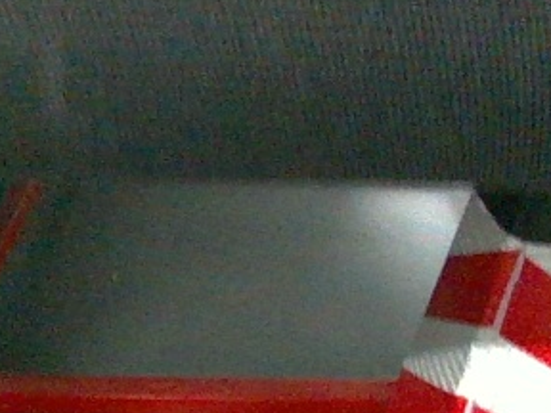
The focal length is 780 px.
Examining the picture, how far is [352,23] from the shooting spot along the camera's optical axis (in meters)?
0.137

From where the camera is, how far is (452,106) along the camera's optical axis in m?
0.144

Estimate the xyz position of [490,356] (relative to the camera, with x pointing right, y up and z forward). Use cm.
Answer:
(16.4, -11.6, 59.4)

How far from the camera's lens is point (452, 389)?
620 millimetres

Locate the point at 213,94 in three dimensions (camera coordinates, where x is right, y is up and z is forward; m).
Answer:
(-0.011, 0.020, 0.140)

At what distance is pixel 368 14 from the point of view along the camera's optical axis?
0.450 feet

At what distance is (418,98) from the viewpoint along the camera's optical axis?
0.143 meters

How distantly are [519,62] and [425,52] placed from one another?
0.056ft

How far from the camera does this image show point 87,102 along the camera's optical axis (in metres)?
0.142

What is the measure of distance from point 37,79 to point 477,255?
0.516 metres

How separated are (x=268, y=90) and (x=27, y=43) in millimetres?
43

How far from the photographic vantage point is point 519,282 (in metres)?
0.576

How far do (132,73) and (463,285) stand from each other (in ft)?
1.727

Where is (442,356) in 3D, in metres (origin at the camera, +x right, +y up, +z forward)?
(0.139, -0.126, 0.645)

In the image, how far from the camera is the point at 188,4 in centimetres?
13.5

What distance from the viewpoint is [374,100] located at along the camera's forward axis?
0.467 feet
